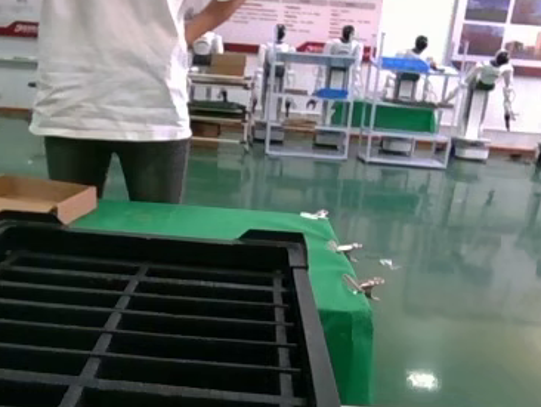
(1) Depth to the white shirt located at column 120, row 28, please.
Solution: Measured from the camera, the white shirt located at column 120, row 28 is 1295 millimeters away.
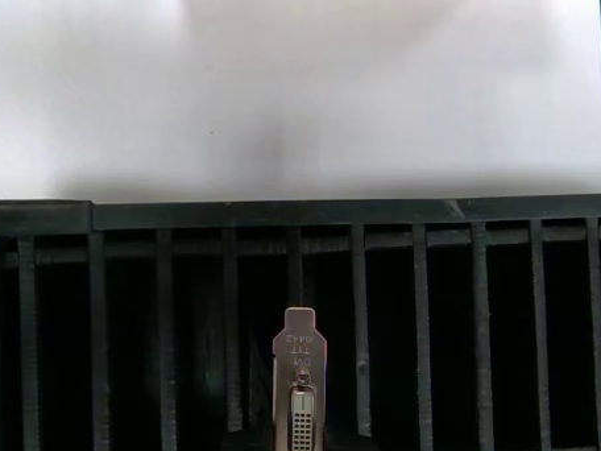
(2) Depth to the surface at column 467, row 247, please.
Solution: Measured from the camera, the surface at column 467, row 247 is 333 millimeters away.
